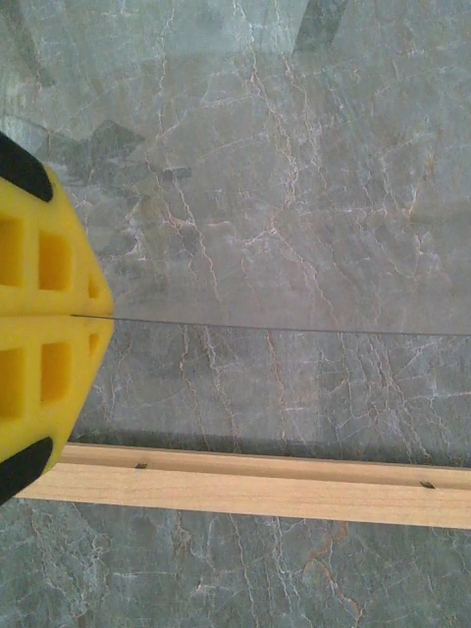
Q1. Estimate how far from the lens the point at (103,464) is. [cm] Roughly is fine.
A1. Around 18 centimeters

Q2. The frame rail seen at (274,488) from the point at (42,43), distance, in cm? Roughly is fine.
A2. Around 27 centimeters

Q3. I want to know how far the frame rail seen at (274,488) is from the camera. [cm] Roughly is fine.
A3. Around 18 centimeters

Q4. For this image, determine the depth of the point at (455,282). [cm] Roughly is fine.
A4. Around 20 centimeters

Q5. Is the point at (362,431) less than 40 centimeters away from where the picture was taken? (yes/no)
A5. Yes

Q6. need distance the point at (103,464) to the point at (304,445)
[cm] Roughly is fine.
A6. Around 10 centimeters

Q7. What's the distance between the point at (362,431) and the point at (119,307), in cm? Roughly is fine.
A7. Around 14 centimeters

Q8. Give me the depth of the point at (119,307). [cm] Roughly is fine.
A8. Around 21 centimeters

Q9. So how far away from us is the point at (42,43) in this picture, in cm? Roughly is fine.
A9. Around 21 centimeters

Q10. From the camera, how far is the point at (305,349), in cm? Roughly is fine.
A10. Around 20 centimeters

